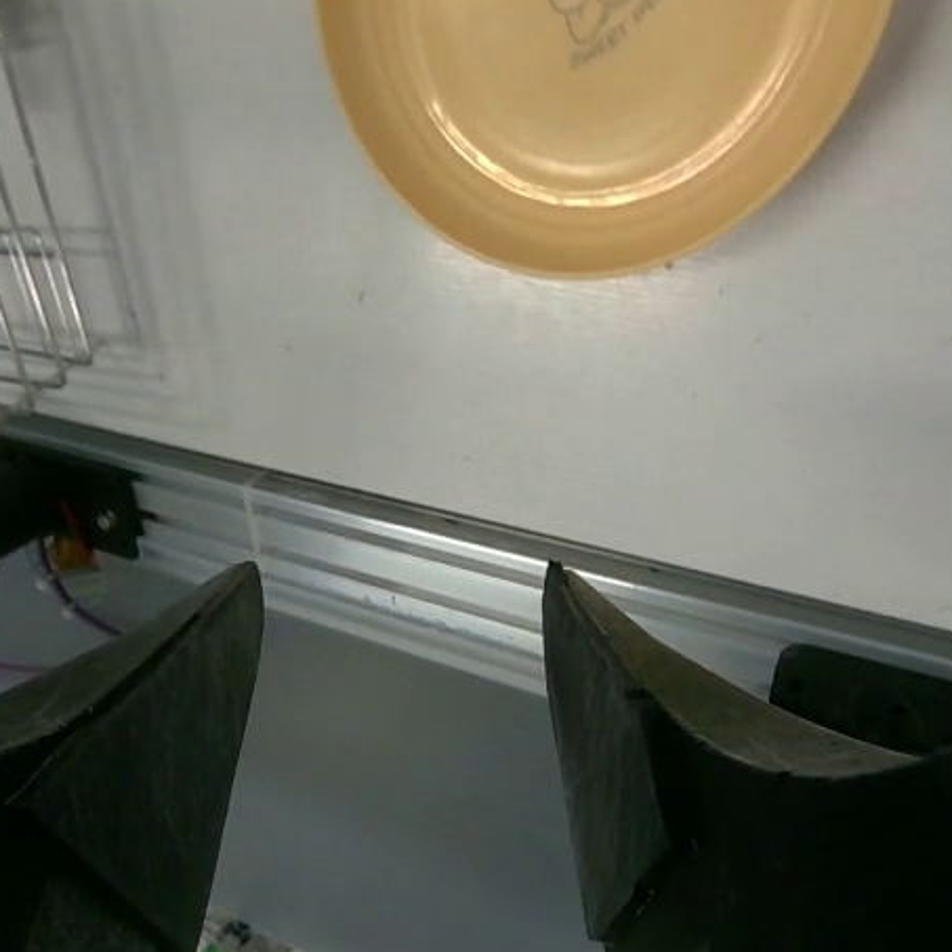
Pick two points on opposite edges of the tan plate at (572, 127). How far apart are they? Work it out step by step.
Real size ≈ 17.3 cm
Opposite edges: (354, 129), (829, 129)
Size in the image = 829 − 354 = 475 px
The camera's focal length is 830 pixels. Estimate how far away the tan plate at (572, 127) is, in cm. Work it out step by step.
Depth = focal length × real size ÷ size in the image = 830 × 17.3 ÷ 475 = 30.2 cm
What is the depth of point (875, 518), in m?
0.325
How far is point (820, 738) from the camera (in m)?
0.074
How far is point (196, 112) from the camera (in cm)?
39.4
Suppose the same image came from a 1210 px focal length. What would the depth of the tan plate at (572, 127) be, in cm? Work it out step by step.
Depth = focal length × real size ÷ size in the image = 1210 × 17.3 ÷ 475 = 44.1 cm
